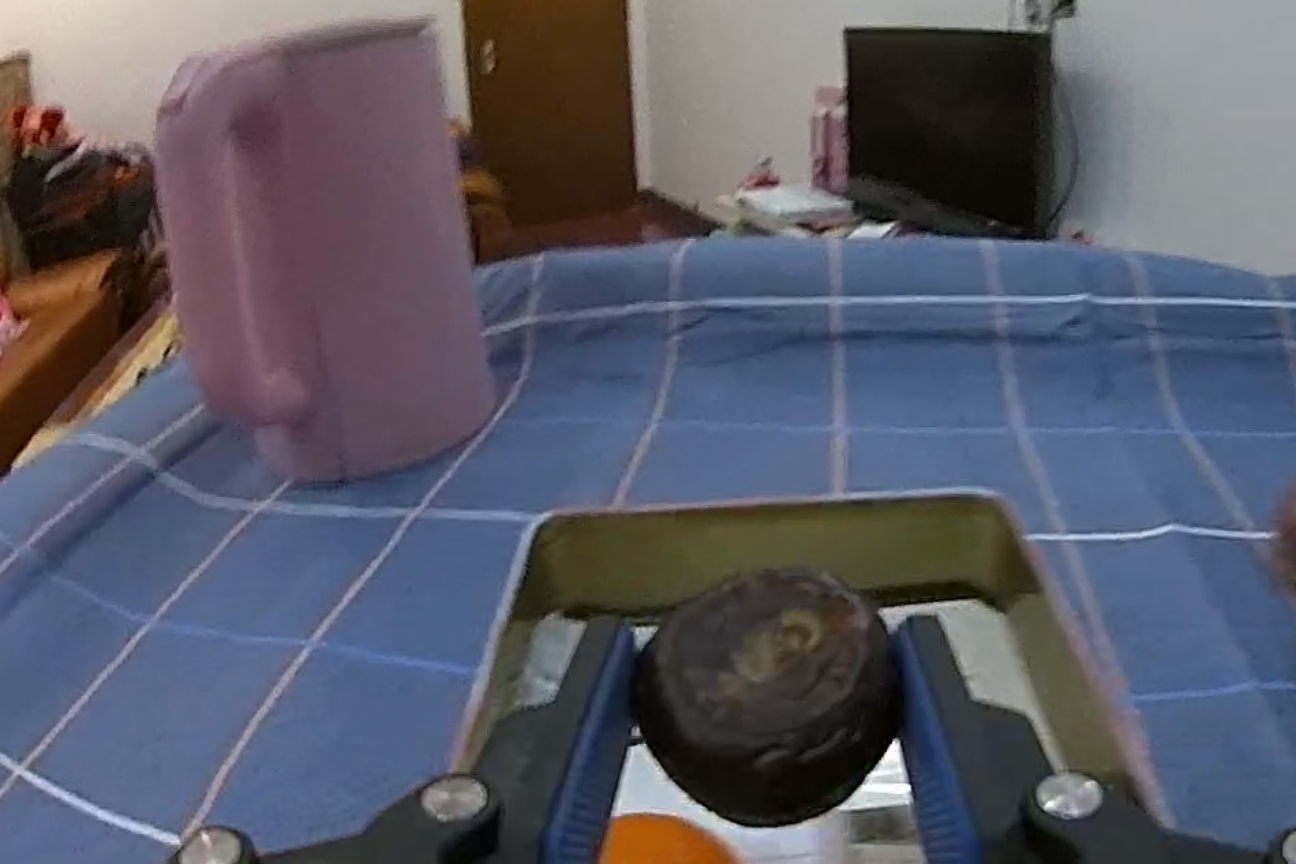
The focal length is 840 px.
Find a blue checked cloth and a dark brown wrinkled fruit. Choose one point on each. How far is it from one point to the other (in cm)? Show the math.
Blue checked cloth: pixel (924, 371), depth ≈ 43.0 cm
Dark brown wrinkled fruit: pixel (770, 695), depth ≈ 10.4 cm
Difference in the image plane ≈ 10.6 cm
Depth difference = 43.0 − 10.4 = 32.6 cm
Straight-line distance = √(difference in the image plane² + depth difference²) = √(10.6² + 32.6²) = 34.3 cm
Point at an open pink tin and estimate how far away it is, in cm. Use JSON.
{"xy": [774, 519], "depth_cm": 25.9}
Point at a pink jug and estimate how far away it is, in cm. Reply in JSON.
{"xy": [324, 269], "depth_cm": 32.9}
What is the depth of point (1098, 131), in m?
1.563
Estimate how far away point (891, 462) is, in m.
0.369
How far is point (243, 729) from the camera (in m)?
0.215
